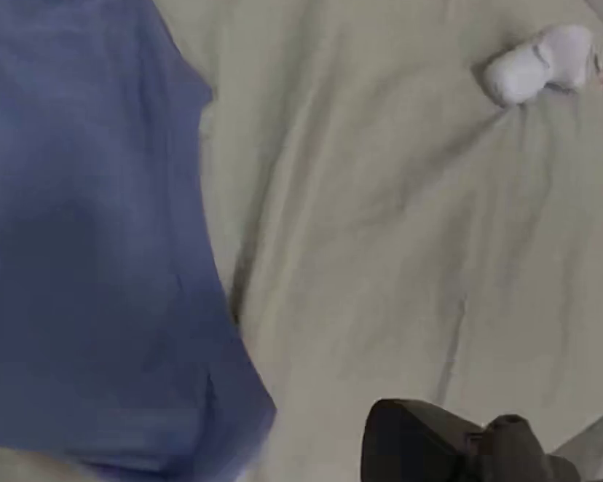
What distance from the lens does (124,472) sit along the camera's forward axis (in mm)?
149

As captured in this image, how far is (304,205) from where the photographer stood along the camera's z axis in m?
0.217

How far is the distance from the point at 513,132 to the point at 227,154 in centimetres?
20.8

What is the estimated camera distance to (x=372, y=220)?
223 millimetres

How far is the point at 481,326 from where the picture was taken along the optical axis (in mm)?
214

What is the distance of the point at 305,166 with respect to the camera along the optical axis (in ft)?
0.744

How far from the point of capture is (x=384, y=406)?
0.118 m

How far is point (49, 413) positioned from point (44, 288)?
6.1 centimetres

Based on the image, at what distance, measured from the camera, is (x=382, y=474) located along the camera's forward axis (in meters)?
0.106

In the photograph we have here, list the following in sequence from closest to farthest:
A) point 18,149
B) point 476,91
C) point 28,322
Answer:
point 28,322
point 18,149
point 476,91

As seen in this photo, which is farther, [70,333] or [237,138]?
[237,138]

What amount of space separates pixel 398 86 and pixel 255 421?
0.223m

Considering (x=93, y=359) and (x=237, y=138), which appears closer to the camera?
(x=93, y=359)

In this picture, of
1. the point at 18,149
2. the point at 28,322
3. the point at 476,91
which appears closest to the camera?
the point at 28,322

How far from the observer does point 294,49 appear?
263 millimetres

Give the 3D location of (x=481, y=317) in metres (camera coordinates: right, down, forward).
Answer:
(0.100, 0.041, 0.216)

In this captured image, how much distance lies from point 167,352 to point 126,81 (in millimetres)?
161

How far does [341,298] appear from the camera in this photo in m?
0.202

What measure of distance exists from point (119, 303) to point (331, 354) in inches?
4.03

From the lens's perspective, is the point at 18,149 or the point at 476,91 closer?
the point at 18,149

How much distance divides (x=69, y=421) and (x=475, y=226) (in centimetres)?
23.6

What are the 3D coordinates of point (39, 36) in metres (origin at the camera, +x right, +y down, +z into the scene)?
(-0.168, -0.142, 0.216)

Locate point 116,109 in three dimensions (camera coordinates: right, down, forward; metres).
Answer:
(-0.103, -0.077, 0.212)
